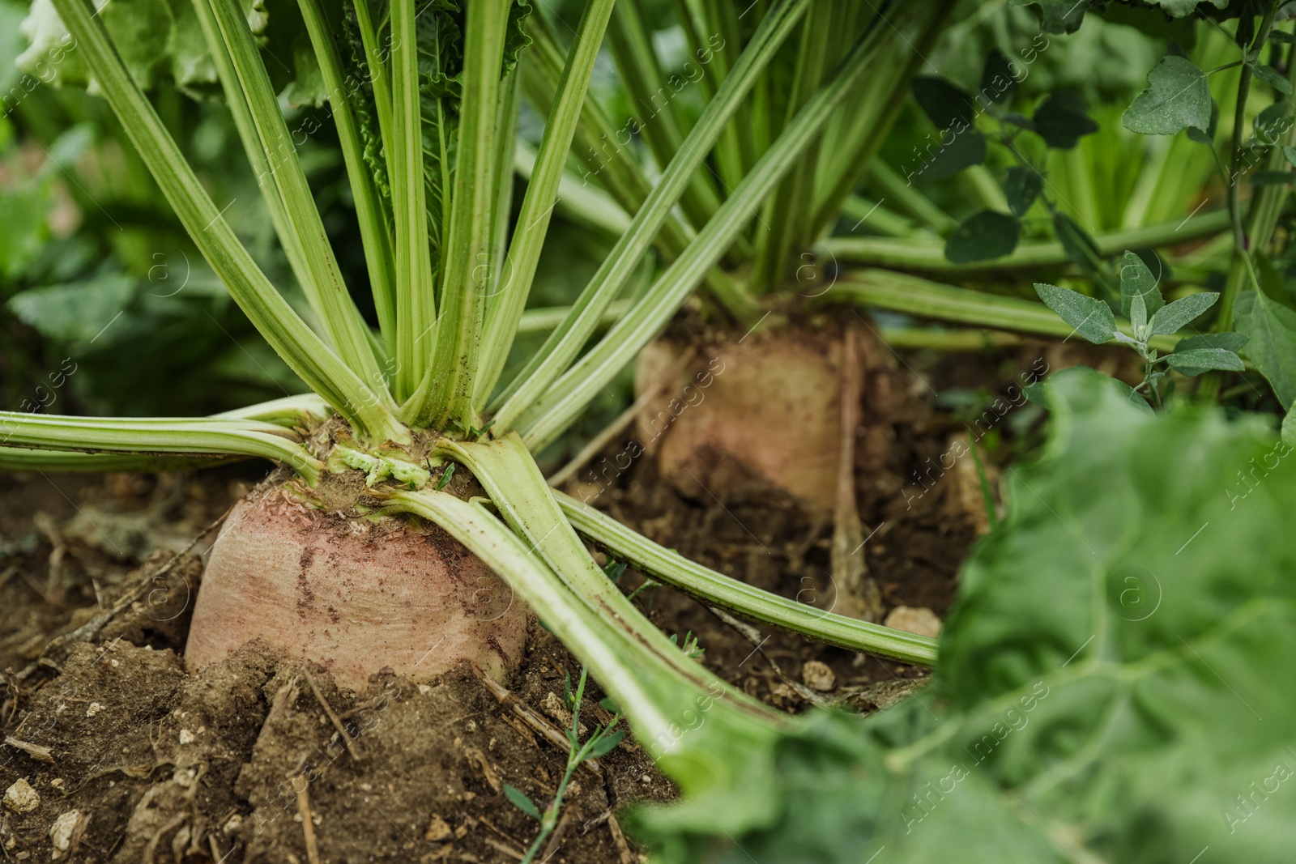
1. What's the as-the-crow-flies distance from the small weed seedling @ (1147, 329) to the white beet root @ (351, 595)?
~277 mm
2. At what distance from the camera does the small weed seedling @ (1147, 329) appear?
~433 mm
